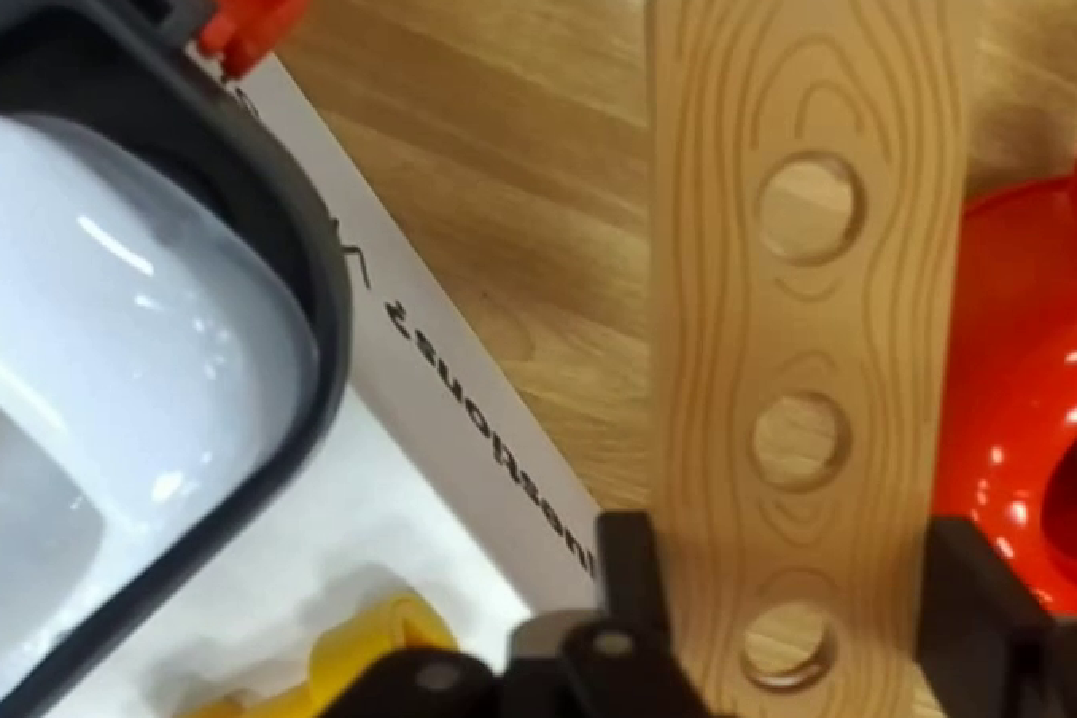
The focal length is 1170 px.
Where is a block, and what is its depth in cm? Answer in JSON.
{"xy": [812, 301], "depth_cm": 15.3}
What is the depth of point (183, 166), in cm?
17.2
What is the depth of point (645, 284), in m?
0.324
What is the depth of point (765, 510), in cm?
16.4
